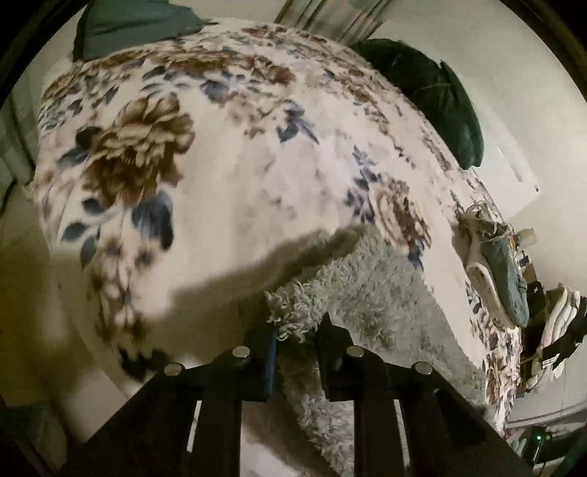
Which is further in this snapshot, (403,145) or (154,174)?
(403,145)

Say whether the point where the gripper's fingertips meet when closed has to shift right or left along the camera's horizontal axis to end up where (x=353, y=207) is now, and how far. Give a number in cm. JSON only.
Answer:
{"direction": "right", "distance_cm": 7.6}

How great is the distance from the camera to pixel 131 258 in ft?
0.553

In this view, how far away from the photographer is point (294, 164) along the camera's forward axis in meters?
0.280

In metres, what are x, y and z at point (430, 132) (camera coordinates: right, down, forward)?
(0.623, -0.553, 0.819)

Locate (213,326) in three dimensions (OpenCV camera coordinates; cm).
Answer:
(-7.4, 6.7, 18.1)

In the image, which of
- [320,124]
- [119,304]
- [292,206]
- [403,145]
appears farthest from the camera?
[403,145]

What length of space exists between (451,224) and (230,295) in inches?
20.38

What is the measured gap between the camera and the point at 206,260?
19.7 cm

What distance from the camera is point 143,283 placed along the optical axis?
0.167m

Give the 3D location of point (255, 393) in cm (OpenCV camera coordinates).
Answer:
(-1.4, 4.7, 6.3)

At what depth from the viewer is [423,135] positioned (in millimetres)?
704

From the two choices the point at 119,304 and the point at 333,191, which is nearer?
the point at 119,304

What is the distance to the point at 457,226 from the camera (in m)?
0.476

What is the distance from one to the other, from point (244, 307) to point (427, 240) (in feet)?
1.090

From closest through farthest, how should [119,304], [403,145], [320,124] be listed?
[119,304] → [320,124] → [403,145]

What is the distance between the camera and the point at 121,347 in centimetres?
14.1

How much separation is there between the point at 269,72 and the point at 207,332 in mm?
489

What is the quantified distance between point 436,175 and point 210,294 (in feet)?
2.174

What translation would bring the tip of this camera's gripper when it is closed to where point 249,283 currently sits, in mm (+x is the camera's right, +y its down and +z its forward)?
(-45, -4, 78)

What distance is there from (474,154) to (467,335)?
1.206 m

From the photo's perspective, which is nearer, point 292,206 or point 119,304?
point 119,304

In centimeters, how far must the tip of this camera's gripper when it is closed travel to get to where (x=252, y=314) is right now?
8.2

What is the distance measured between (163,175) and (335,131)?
299 millimetres

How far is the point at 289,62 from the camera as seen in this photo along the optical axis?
0.442m

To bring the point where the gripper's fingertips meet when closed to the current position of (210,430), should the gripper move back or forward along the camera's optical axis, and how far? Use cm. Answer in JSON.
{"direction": "back", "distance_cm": 9.0}

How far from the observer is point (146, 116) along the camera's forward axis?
0.712 feet
